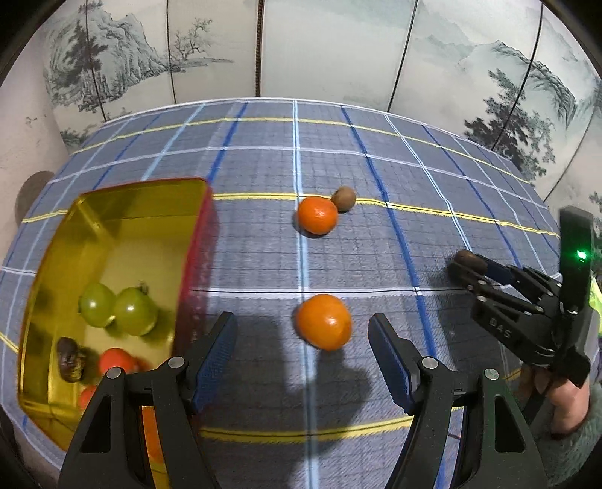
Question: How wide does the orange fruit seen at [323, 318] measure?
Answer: 3.4 centimetres

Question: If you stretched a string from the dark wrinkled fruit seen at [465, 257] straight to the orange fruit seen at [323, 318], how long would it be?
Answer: 15.7 centimetres

